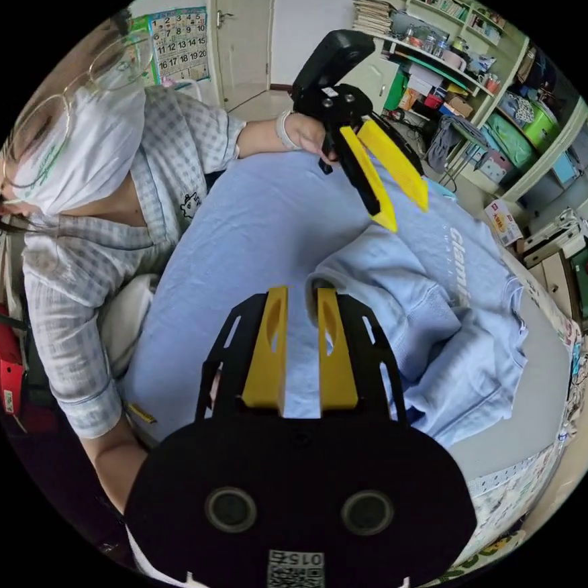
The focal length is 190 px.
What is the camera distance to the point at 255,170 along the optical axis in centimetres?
37.4

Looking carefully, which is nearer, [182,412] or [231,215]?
[182,412]

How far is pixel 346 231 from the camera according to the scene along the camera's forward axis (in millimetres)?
335

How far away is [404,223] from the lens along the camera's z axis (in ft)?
1.186

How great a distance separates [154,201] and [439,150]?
2477mm

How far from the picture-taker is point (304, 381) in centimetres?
25.8

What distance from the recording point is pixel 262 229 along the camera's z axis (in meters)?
0.334

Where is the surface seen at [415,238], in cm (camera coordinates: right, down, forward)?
(26.4, -12.0, 35.3)

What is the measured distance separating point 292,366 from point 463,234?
1.838 feet

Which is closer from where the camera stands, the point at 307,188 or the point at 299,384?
the point at 299,384

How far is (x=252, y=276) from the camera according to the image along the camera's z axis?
1.009 ft

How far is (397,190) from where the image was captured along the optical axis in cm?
39.3

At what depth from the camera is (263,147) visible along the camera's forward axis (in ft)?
1.254

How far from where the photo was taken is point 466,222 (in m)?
0.408

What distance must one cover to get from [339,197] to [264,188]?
0.516 feet

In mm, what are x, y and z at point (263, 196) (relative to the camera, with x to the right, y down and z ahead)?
(-64, -198, 356)

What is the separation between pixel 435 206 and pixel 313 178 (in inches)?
13.73

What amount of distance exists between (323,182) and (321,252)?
0.574 feet

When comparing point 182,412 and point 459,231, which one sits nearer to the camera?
point 182,412

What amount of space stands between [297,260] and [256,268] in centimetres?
7.0

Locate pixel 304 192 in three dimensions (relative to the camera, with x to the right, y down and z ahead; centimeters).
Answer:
(2.0, -20.8, 35.7)
